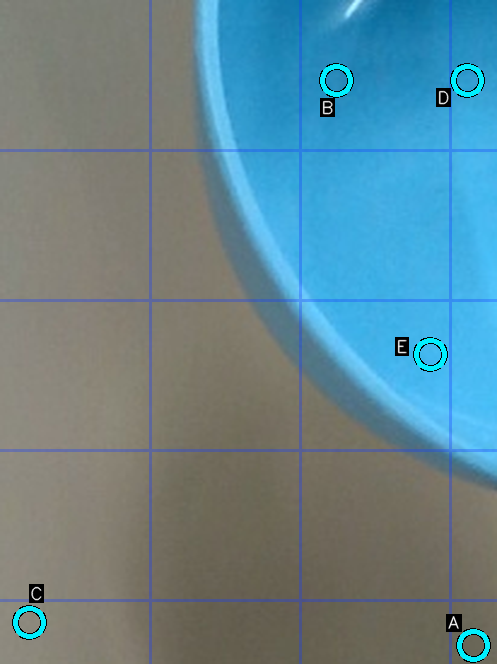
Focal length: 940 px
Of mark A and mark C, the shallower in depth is mark C.
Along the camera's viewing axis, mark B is 177 mm out.
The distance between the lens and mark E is 174 mm.
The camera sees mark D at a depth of 187 mm.
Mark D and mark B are 28 mm apart.
